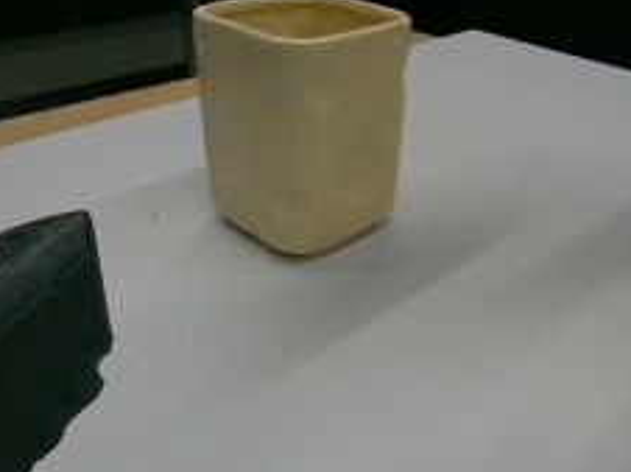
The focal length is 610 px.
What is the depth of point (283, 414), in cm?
22.2
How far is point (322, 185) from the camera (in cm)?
27.8
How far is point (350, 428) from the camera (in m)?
0.218
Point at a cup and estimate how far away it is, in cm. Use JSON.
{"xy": [300, 51], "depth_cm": 24.1}
